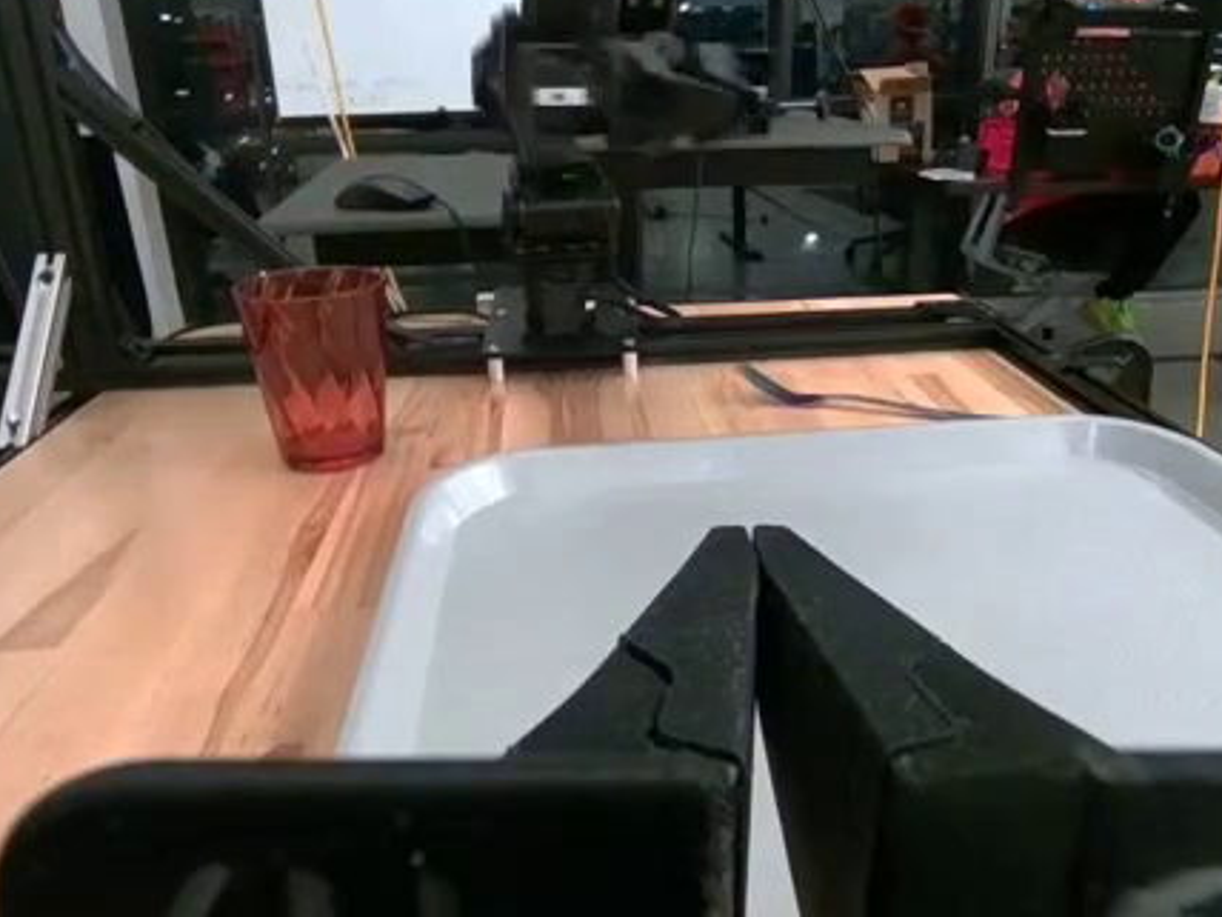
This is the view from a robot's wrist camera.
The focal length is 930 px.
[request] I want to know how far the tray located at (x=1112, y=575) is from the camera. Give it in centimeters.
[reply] 44.8 cm.
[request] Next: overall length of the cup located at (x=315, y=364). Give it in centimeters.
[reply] Maybe 12.5 cm.
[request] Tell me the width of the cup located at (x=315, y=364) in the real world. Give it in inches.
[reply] Looks like 2.9 in.
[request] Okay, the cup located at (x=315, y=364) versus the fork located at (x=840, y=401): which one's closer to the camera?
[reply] The cup, by the look of it.
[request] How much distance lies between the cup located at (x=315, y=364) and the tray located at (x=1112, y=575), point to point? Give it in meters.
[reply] Around 0.437 m, point to point.
